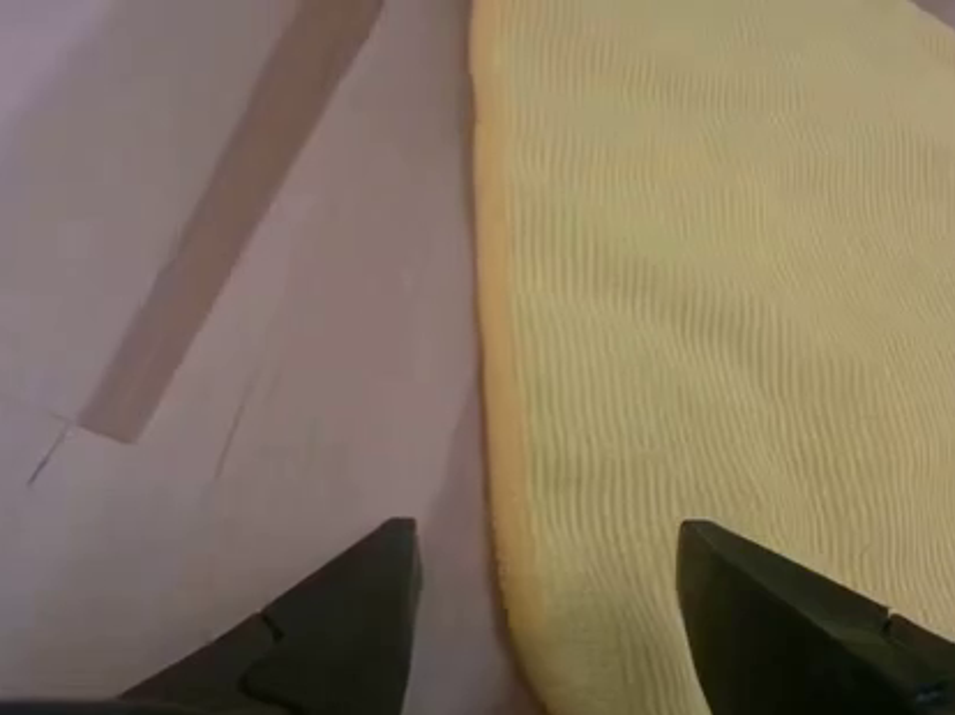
1. What is the depth gap between the gripper fingertips and the yellow towel at (845, 250), along the approach direction only? (Unit: mm) Tell me briefly.
About 80 mm, forward only.
2. Lateral offset, tool tip to the yellow towel at (845, 250)? (Unit: mm) Tell me briefly.
It comes to 76 mm to the right.
3. In this wrist-cam shot, should you move up or down to point straight at the yellow towel at (845, 250)? Tell me briefly.
That's a move up.
